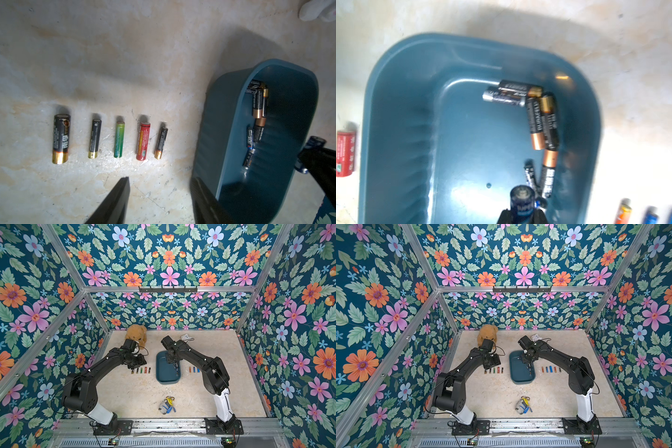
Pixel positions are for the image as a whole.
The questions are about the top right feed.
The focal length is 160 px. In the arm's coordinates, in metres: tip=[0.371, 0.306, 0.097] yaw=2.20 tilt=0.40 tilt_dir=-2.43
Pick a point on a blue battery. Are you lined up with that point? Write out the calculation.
Blue battery: pixel (521, 202)
Going straight down, the gripper lands at: (515, 219)
Error right in the image ≈ 0.003 m
Error up in the image ≈ 0.019 m
Image right, in the arm's axes = (cos(yaw), sin(yaw)) = (cos(2.20), sin(2.20)) = (-0.589, 0.808)
Image up, in the arm's axes = (-sin(yaw), cos(yaw)) = (-0.808, -0.589)
Move = error right * image right + error up * image up = 0.003 * (-0.589, 0.808) + 0.019 * (-0.808, -0.589) = (-0.017, -0.009) m
Goal = tip + move = (0.371, 0.306) + (-0.017, -0.009) = (0.354, 0.297) m
Length of the move = sqrt((-0.017)^2 + (-0.009)^2) = 0.019 m
Lined up (within 0.02 m)? 0.019 < 0.02, so yes
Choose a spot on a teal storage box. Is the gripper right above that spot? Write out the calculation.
Teal storage box: pixel (396, 142)
Going straight down, the gripper lands at: (515, 219)
Error right in the image ≈ -0.101 m
Error up in the image ≈ 0.038 m
Image right, in the arm's axes = (cos(yaw), sin(yaw)) = (cos(2.20), sin(2.20)) = (-0.589, 0.808)
Image up, in the arm's axes = (-sin(yaw), cos(yaw)) = (-0.808, -0.589)
Move = error right * image right + error up * image up = -0.101 * (-0.589, 0.808) + 0.038 * (-0.808, -0.589) = (0.029, -0.104) m
Goal = tip + move = (0.371, 0.306) + (0.029, -0.104) = (0.400, 0.202) m
Length of the move = sqrt(0.029^2 + (-0.104)^2) = 0.108 m
Lined up (within 0.02 m)? 0.108 >= 0.02, so no
